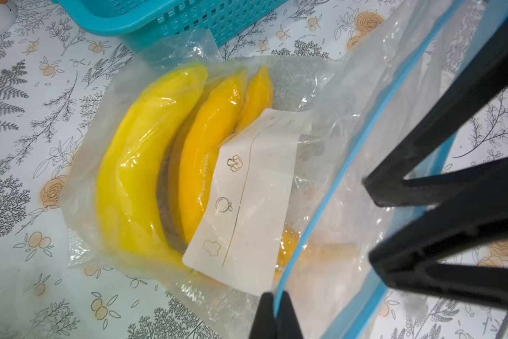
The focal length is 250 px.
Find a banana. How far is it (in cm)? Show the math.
Location: (129, 170)
Opposite edges: (135, 254), (158, 78)
Span in pixels = √((158 - 135)² + (254 - 78)²) = 177 px
True span ≈ 11.6 cm
Depth = focal length · true span / span in pixels = 250 · 11.6 / 177 = 16.4 cm
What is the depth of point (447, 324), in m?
0.208
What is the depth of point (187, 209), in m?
0.165
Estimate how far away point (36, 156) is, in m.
0.252
